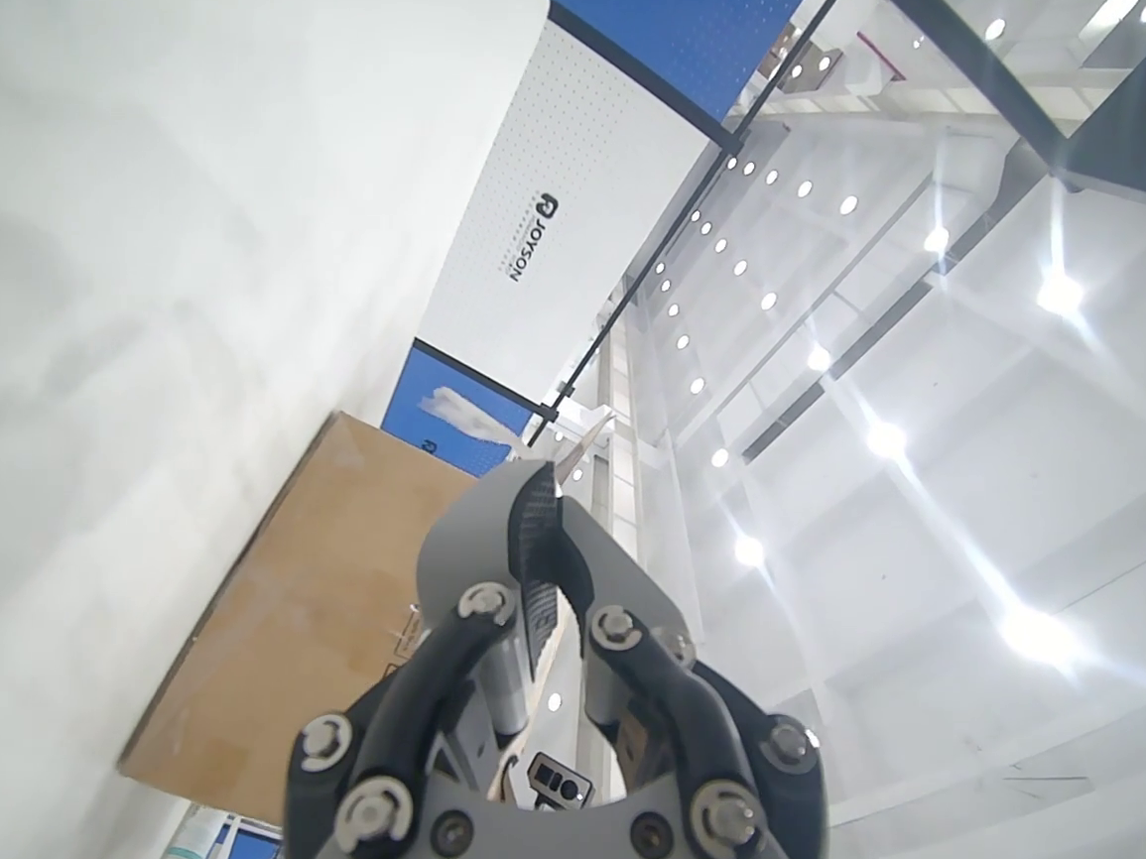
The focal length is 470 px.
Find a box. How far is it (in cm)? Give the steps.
Pixel: (313, 615)
Edges: (202, 802), (420, 451)
Apparent size = √((420 − 202)² + (802 − 451)²) = 413 px
Physical size ≈ 22.9 cm
Depth = focal length × physical size / apparent size = 470 × 22.9 / 413 = 26.1 cm
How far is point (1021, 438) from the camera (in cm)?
396.5
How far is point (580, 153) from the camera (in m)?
1.900
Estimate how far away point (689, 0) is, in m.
1.551
